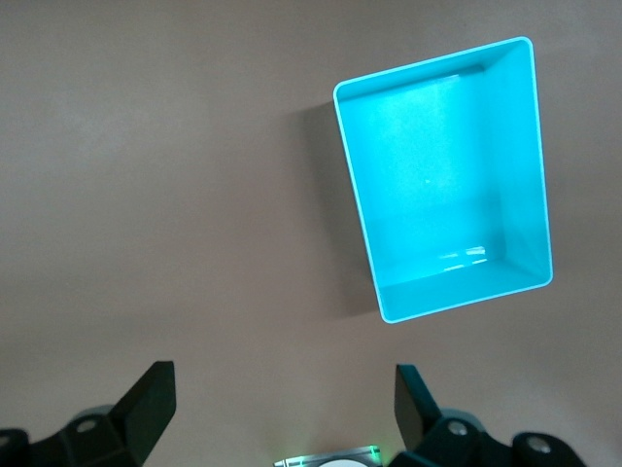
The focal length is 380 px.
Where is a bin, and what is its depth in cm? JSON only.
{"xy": [523, 156], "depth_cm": 50.1}
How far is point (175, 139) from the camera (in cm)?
54.7
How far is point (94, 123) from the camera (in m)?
0.54
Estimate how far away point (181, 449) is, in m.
0.67
